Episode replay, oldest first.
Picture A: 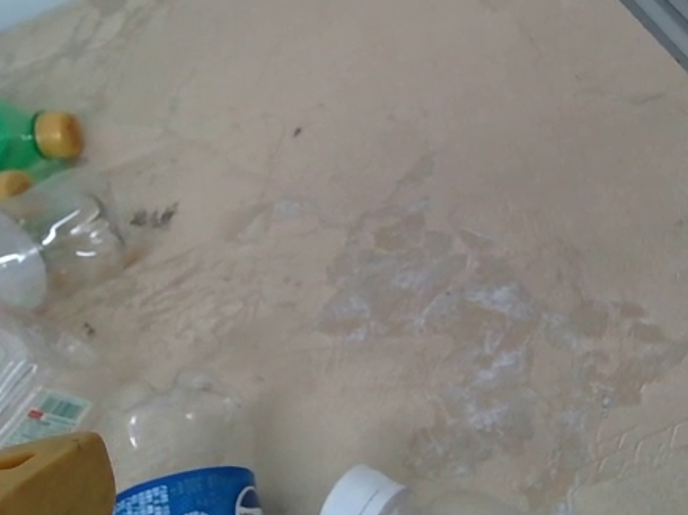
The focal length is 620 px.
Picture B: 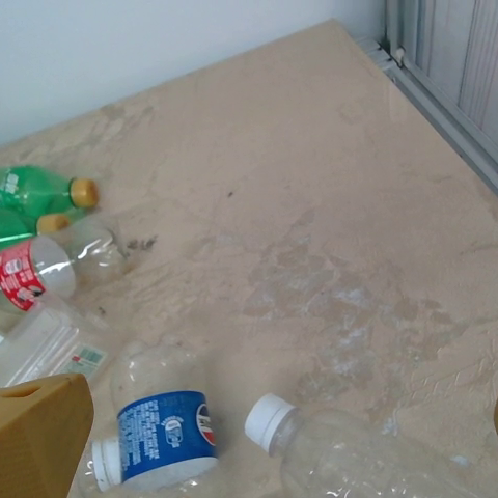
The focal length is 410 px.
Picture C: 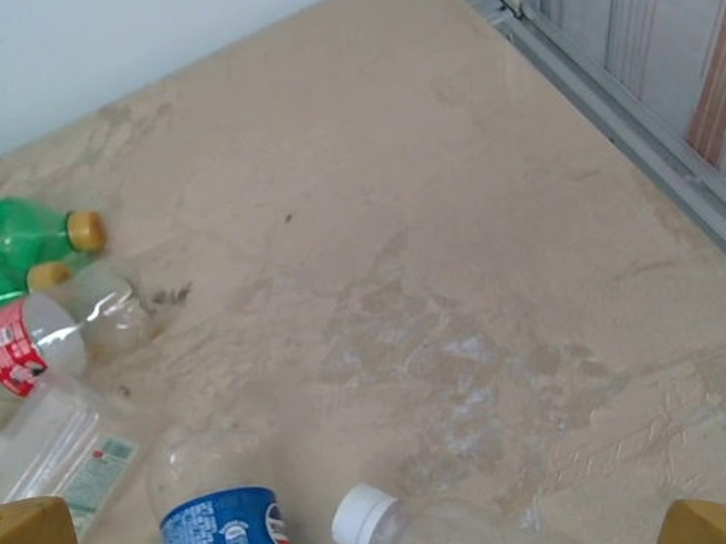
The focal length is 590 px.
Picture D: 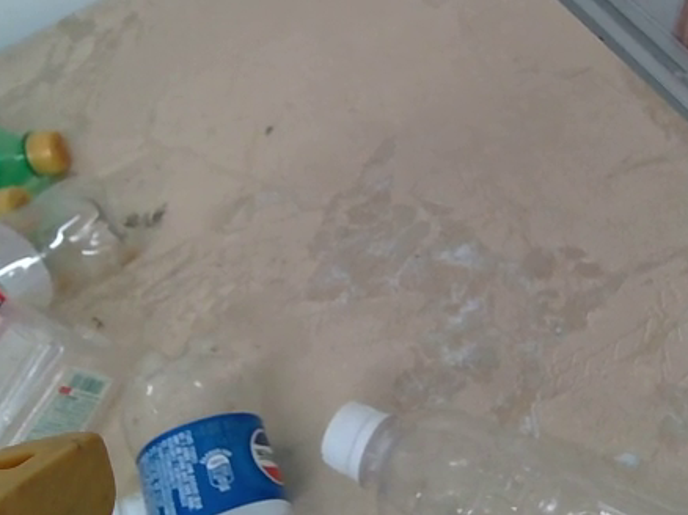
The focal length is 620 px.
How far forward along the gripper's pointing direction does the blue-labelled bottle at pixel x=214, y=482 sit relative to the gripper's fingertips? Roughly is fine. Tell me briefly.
Something like 4 inches.
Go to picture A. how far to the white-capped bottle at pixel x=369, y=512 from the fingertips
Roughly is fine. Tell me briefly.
5 inches.
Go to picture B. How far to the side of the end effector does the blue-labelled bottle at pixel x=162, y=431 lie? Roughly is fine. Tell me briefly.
Approximately 3 inches left.
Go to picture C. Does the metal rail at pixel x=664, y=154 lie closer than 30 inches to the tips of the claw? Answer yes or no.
Yes.
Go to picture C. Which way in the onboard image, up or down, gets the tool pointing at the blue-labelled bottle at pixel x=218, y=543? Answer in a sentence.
Go down to aim at the blue-labelled bottle at pixel x=218, y=543.
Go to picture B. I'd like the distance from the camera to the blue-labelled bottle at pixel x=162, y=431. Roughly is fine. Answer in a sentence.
I'd estimate 9 inches.
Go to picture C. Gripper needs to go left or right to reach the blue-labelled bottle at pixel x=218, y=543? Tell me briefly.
Easy: left.
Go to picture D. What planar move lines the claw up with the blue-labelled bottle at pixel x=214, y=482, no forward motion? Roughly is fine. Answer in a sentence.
Go 3 inches left and 5 inches down.
